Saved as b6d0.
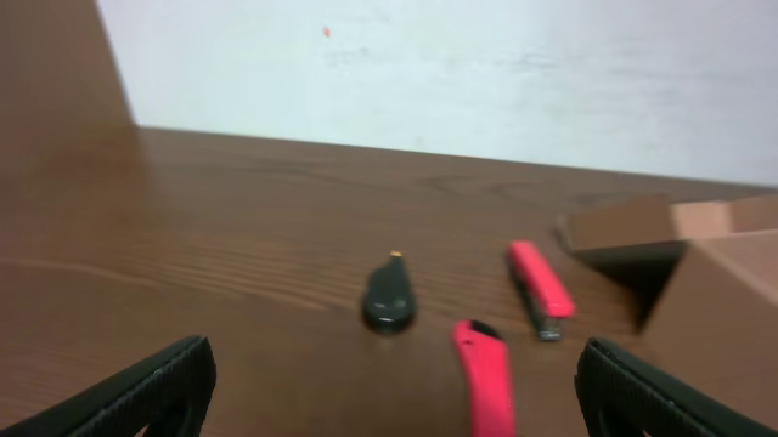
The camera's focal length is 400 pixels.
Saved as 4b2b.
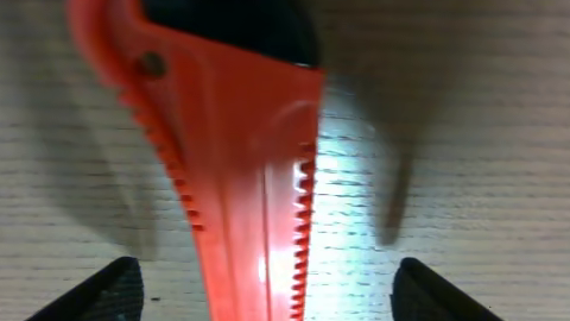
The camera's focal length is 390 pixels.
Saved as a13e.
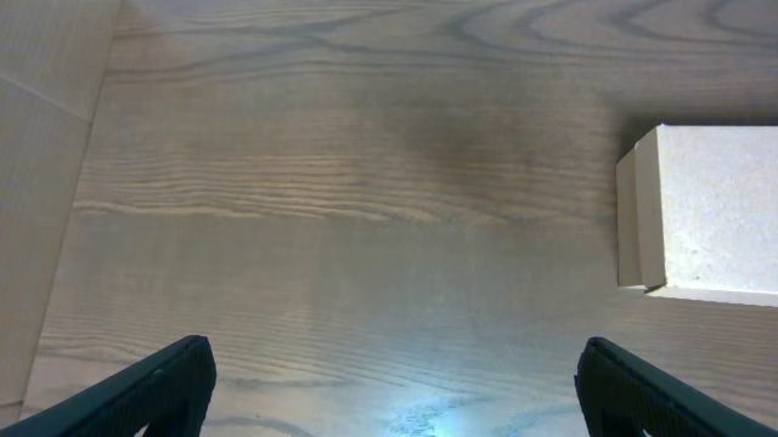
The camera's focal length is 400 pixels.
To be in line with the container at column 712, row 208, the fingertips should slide 25.4 centimetres right.
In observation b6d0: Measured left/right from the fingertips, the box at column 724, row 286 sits 20.0 centimetres right.
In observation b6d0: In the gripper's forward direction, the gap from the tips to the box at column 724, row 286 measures 12.3 centimetres.
